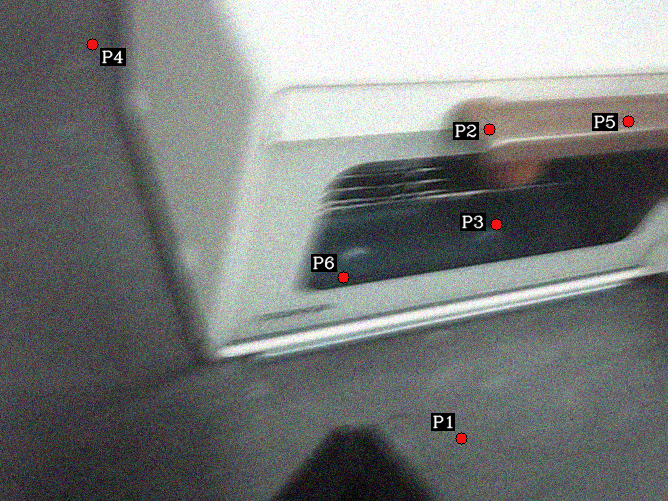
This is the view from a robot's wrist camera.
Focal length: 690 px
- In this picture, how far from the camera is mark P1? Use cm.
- 39.1 centimeters
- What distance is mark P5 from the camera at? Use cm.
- 28.2 centimeters
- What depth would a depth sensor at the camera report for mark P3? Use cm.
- 49.1 centimeters
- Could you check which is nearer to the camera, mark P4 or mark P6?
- Mark P6
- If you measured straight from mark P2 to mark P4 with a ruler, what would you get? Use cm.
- 39.2 centimeters
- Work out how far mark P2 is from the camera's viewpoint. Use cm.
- 25.6 centimeters
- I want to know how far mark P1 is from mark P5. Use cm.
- 19.9 centimeters
